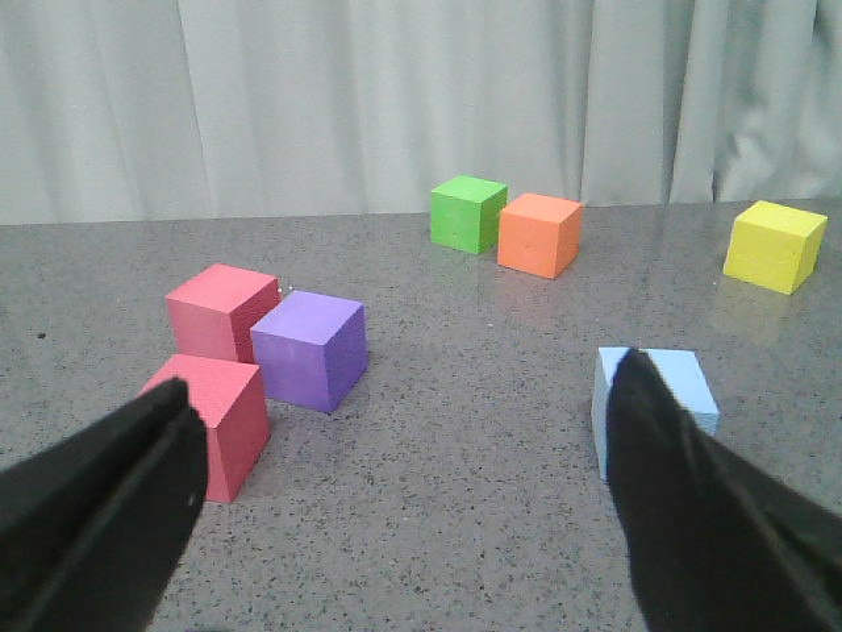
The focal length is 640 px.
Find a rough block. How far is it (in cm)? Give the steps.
Position in the image: (224, 389)
Edge pixels: (186, 355), (252, 465)
Apparent size = sqrt((252 - 186)^2 + (465 - 355)^2) = 128 px
Real size ≈ 8.2 cm
Depth = focal length * real size / apparent size = 640 * 8.2 / 128 = 41.0 cm
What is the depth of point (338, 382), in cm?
46.7
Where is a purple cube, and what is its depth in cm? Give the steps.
Position in the image: (311, 349)
Edge pixels: (299, 404), (318, 295)
Apparent size = sqrt((318 - 299)^2 + (404 - 295)^2) = 111 px
Real size ≈ 8.1 cm
Depth = focal length * real size / apparent size = 640 * 8.1 / 111 = 46.7 cm
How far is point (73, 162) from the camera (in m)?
0.753
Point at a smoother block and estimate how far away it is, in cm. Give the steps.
Position in the image: (466, 204)
Edge pixels: (456, 247), (473, 178)
Apparent size = sqrt((473 - 456)^2 + (247 - 178)^2) = 71 px
Real size ≈ 7.7 cm
Depth = focal length * real size / apparent size = 640 * 7.7 / 71 = 69.4 cm
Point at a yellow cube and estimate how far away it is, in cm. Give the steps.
Position in the image: (776, 237)
Edge pixels: (732, 233), (815, 258)
Apparent size = sqrt((815 - 732)^2 + (258 - 233)^2) = 87 px
Real size ≈ 7.7 cm
Depth = focal length * real size / apparent size = 640 * 7.7 / 87 = 56.6 cm
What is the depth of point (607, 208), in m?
0.784
